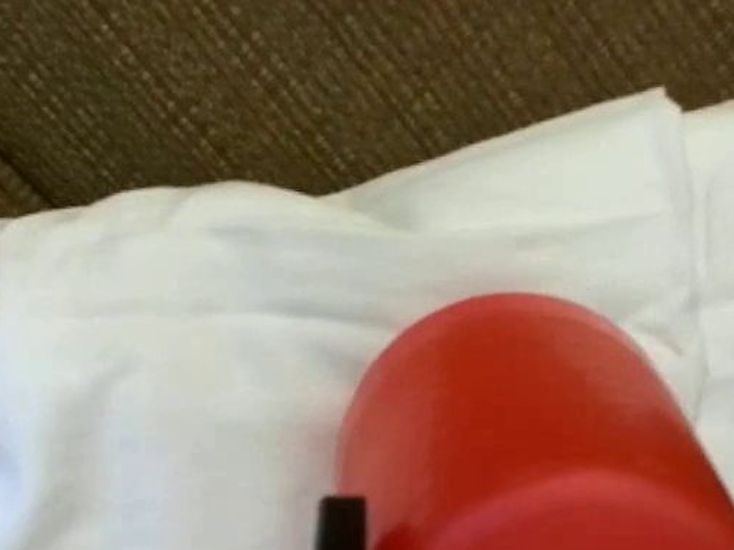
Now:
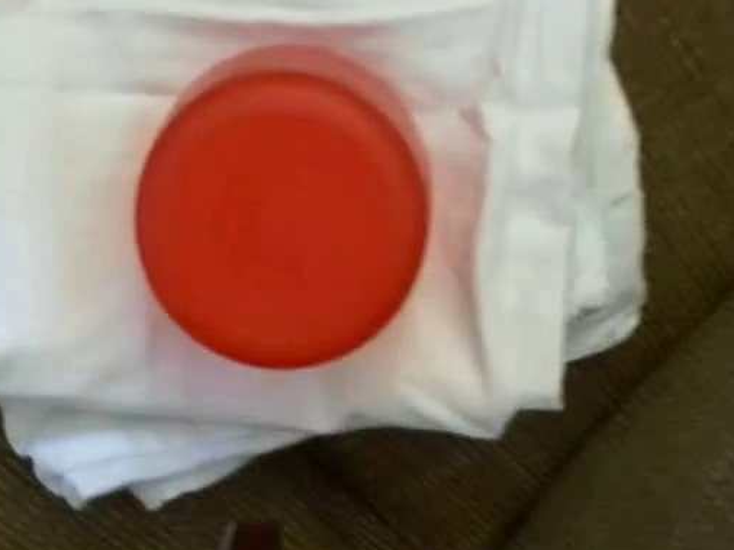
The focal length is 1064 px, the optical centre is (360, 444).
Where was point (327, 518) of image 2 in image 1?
out of view
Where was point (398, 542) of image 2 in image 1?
out of view
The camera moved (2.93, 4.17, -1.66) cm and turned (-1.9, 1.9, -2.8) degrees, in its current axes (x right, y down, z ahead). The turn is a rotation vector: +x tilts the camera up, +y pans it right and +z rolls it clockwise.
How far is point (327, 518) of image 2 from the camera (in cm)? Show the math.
In image 1: out of view, so can't triangulate
Depth ≈ 37.9 cm
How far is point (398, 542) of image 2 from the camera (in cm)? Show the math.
In image 1: out of view, so can't triangulate
Depth ≈ 38.6 cm
